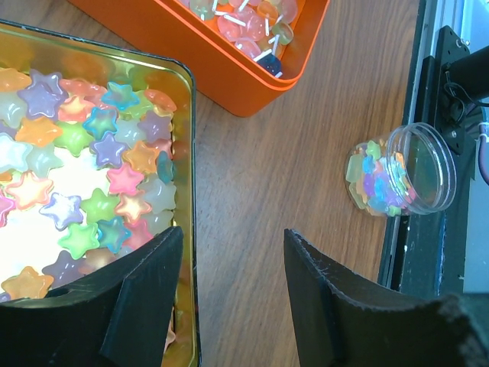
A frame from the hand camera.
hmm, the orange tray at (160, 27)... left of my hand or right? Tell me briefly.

Left, as far as I can tell.

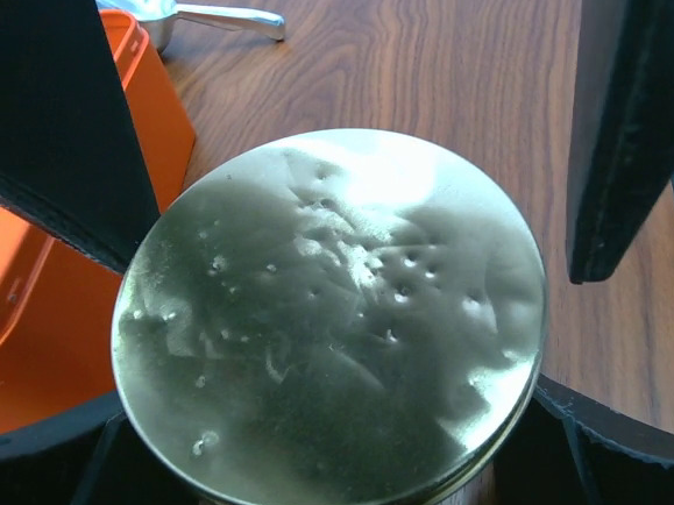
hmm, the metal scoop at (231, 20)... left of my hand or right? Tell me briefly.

Left, as far as I can tell.

